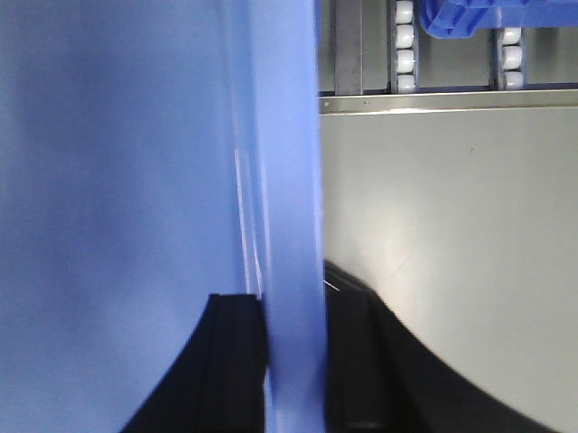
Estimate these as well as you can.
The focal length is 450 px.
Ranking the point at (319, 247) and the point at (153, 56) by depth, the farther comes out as the point at (153, 56).
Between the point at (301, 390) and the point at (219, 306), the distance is 27 mm.
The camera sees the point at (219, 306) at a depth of 102 mm.
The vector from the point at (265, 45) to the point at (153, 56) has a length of 111 mm.
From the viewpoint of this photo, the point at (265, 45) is 103 mm away.
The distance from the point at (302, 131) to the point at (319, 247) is 28 mm.
